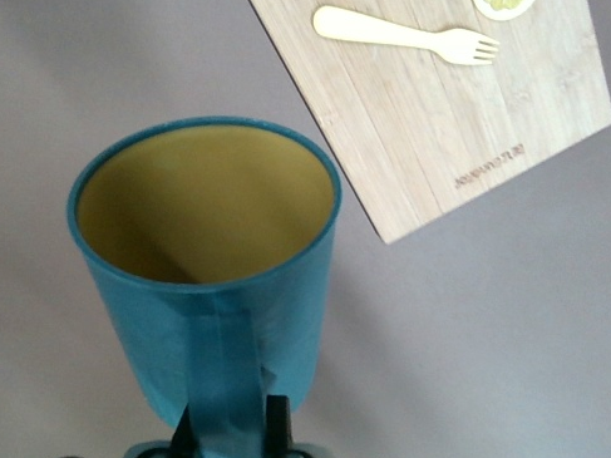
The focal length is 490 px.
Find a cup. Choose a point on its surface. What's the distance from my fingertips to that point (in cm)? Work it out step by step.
Where the fingertips would meet: pixel (238, 441), depth ≈ 16.4 cm
Cup: pixel (205, 291), depth ≈ 12.1 cm
Ahead = object depth - fingertip depth = 12.1 - 16.4 = -4.3 cm
Right of the fingertips ≈ -0.5 cm
Down from the fingertips ≈ -5.4 cm
Straight-line distance = √(ahead² + right² + down²) = √((-4.3)² + (-0.5)² + (-5.4)²) = 6.9 cm
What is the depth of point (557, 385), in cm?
61.5
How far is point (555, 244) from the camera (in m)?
0.516
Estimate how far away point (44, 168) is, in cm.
44.3
